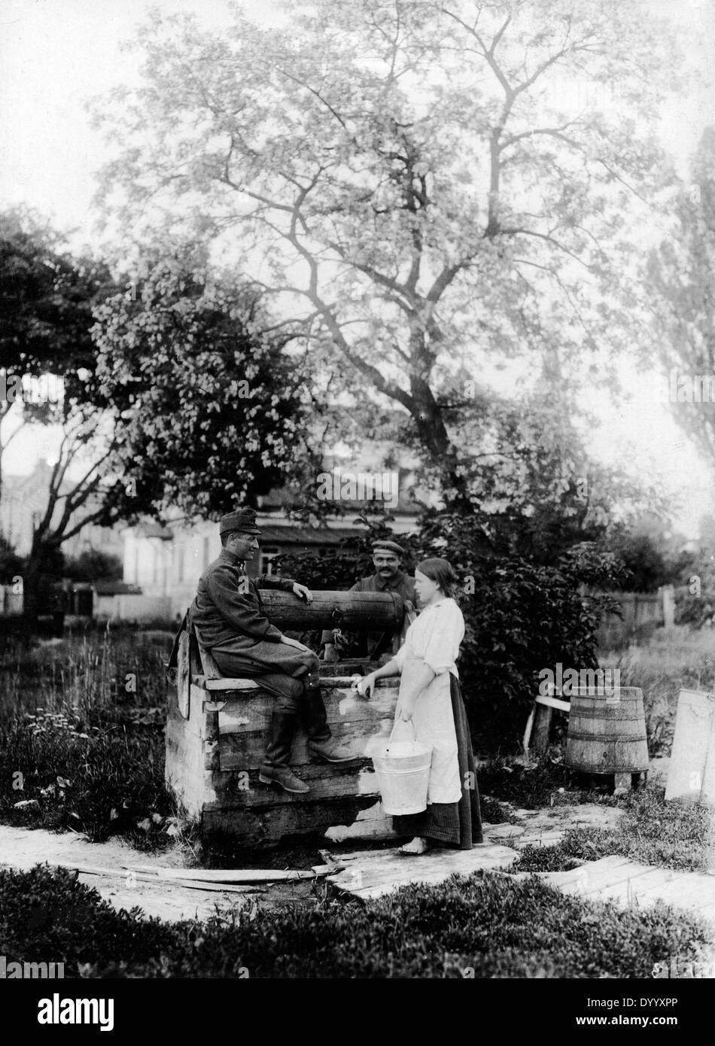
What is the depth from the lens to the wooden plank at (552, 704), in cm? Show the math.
Opposite edges: (535, 699), (570, 708)
Actual size across the view ≈ 34.1 cm
Size in the image = √((570 − 535)² + (708 − 699)²) = 36 px
Focal length ≈ 820 px
Distance = focal length × actual size ÷ size in the image = 820 × 34.1 ÷ 36 = 776.7 cm
